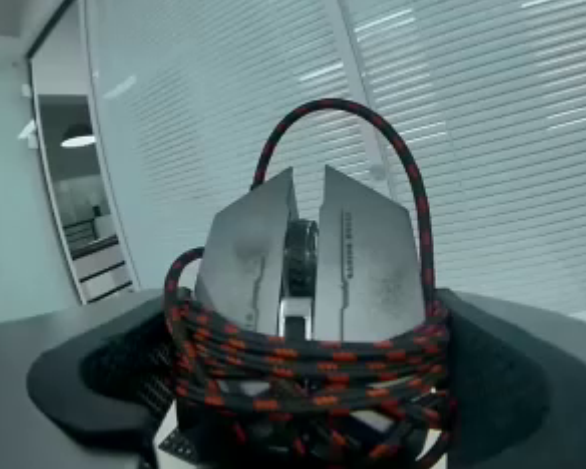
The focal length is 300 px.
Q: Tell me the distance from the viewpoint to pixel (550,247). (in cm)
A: Approx. 61.9 centimeters
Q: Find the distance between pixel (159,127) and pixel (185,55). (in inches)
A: Approx. 11.4 inches
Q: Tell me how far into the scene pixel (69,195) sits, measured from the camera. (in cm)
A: Approx. 312.5 centimeters
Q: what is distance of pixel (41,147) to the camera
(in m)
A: Approx. 1.608 meters
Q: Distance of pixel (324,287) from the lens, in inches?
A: Approx. 3.7 inches
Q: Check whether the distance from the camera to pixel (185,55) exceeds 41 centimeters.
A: Yes
